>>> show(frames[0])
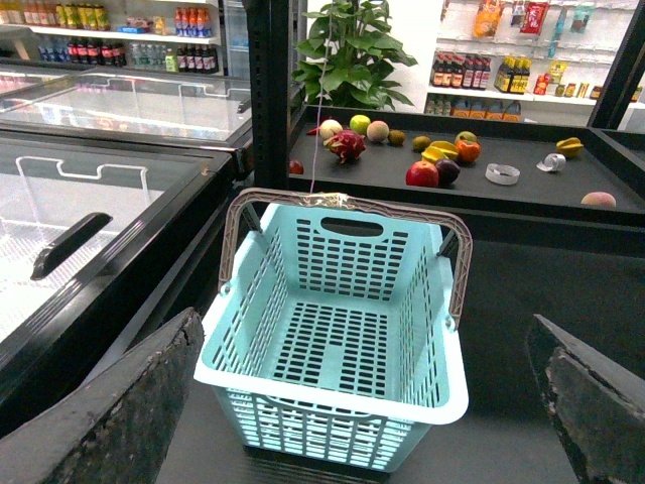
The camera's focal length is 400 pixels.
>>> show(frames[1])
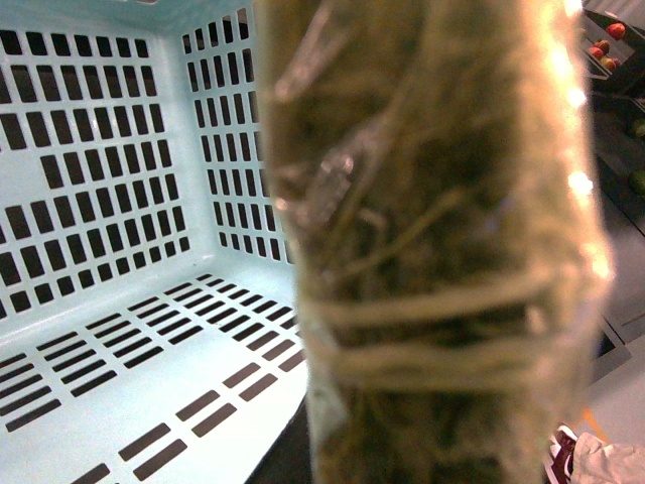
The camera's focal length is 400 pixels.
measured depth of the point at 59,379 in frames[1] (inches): 9.6
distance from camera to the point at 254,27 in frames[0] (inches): 31.7
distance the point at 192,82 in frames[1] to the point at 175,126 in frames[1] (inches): 1.5
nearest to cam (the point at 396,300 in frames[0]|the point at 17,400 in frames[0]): point at 17,400 in frames[0]
